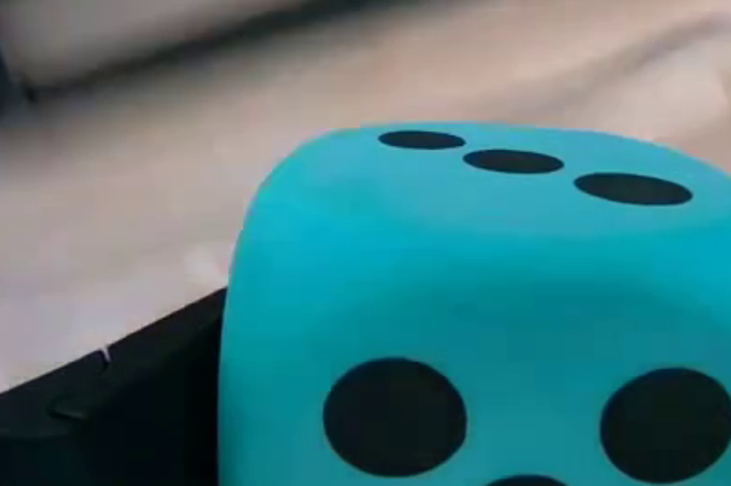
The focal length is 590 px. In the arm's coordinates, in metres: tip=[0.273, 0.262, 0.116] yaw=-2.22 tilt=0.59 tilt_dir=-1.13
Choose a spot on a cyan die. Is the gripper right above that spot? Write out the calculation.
Cyan die: at (523, 346)
Where the gripper would land: (506, 302)
Offset right in the picture ≈ -0.012 m (as if seen from straight overhead; perspective puts the point's pixel right of the landing spot)
Offset up in the picture ≈ -0.005 m
Picture right, in the arm's axes = (cos(yaw), sin(yaw)) = (cos(-2.22), sin(-2.22)) = (-0.605, -0.797)
Picture up, in the arm's axes = (-sin(yaw), cos(yaw)) = (0.797, -0.605)
Move = offset right · picture right + offset up · picture up = -0.012 · (-0.605, -0.797) + (-0.005) · (0.797, -0.605) = (0.003, 0.013) m
New position = tip + move = (0.273, 0.262) + (0.003, 0.013) = (0.276, 0.275) m
Length of the move = √(0.003² + 0.013²) = 0.013 m
Lined up (within 0.02 m)? 0.013 < 0.02, so yes
